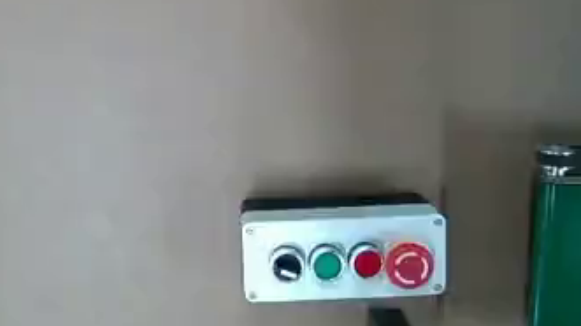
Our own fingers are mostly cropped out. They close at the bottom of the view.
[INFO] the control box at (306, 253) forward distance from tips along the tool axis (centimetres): 40.3
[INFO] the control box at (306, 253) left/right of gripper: right
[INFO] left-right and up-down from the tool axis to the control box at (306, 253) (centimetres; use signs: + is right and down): [8.5, 13.2]
